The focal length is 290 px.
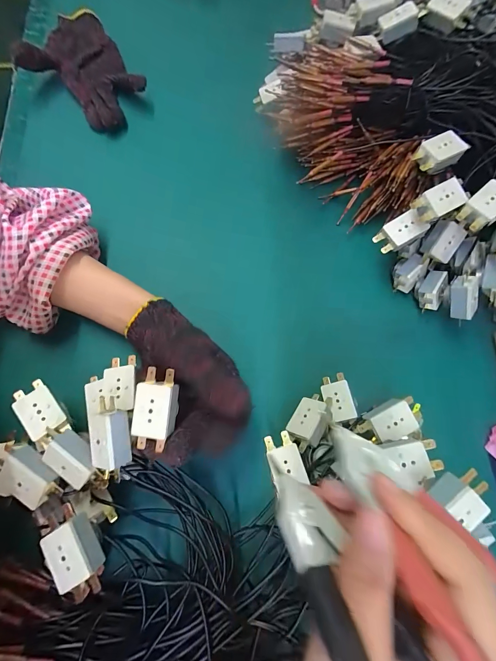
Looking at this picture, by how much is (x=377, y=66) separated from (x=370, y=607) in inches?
17.62

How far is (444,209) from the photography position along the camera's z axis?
280 mm

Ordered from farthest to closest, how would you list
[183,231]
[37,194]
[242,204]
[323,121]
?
[183,231]
[242,204]
[323,121]
[37,194]

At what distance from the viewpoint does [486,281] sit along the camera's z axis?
0.968 feet

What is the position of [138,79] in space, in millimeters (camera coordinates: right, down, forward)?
(-143, -328, 364)

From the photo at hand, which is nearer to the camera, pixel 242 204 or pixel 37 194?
pixel 37 194

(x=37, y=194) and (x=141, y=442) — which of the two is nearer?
(x=141, y=442)

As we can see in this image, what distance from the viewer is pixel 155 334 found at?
261 mm

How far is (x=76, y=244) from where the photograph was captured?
28.0cm

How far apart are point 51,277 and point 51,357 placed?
0.10m

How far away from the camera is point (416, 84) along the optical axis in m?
0.31

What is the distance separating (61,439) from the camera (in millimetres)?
223

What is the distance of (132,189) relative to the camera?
1.765 feet

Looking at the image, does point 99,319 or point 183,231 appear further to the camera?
point 183,231

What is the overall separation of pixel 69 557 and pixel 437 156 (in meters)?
0.46

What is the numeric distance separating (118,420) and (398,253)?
13.37 inches

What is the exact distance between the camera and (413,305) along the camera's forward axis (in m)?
0.35

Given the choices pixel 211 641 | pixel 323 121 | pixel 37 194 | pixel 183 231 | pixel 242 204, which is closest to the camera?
pixel 211 641

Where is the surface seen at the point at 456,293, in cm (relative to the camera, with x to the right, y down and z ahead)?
(20.9, -3.9, 30.0)

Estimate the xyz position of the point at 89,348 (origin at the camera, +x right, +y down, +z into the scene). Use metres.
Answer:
(-0.173, 0.018, 0.318)

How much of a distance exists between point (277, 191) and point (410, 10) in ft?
0.81

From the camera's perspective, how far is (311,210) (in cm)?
41.5

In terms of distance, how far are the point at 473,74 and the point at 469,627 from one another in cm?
44.9
